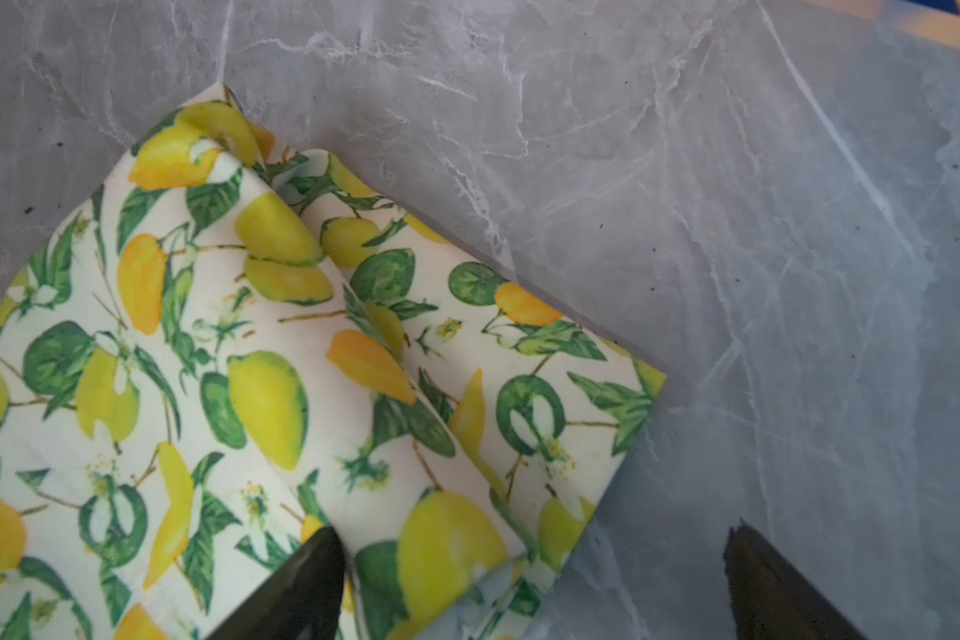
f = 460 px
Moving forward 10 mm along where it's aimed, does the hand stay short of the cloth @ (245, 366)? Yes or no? Yes
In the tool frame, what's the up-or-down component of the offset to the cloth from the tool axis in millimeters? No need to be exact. Up by 28 mm
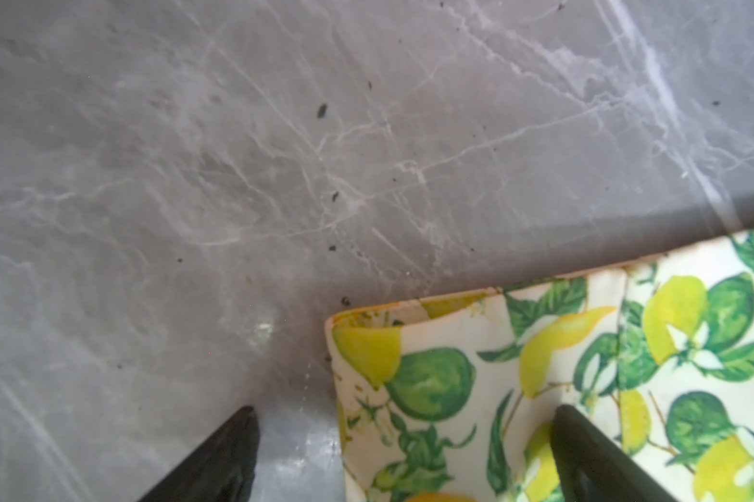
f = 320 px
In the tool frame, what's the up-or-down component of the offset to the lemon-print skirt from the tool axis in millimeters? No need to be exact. Up by 18 mm
